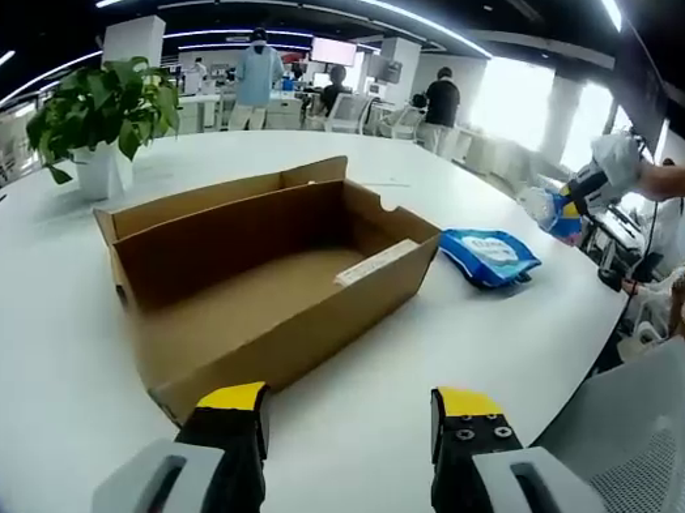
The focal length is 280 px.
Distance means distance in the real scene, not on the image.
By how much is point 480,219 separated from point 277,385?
56.3cm

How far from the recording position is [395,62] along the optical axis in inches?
119.26

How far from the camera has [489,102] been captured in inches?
150.65

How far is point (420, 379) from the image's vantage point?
0.753 feet

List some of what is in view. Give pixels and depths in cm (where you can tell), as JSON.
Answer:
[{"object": "blue wipes pack", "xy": [488, 253], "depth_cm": 36.5}, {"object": "potted green plant", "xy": [102, 118]}, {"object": "grey chair", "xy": [647, 439]}, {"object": "open brown cardboard shoe box", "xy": [263, 274], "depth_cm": 31.0}, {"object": "white table", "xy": [38, 366]}]

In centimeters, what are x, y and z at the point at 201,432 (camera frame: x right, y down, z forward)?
(-4.6, 5.6, 6.7)

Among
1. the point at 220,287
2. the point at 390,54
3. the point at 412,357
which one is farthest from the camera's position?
the point at 390,54

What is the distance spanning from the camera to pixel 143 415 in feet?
0.49

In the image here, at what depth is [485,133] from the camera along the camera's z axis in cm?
402.5

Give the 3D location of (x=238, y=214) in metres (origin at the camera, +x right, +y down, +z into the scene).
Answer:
(-0.108, -0.044, 0.271)

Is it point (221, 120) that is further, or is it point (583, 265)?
point (221, 120)

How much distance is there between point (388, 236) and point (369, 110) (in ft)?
11.46

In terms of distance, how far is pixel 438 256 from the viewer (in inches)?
16.09

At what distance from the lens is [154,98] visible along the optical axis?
402 millimetres

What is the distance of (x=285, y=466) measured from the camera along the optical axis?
15.0 cm

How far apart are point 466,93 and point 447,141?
5.933 feet

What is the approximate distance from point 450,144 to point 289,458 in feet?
13.61
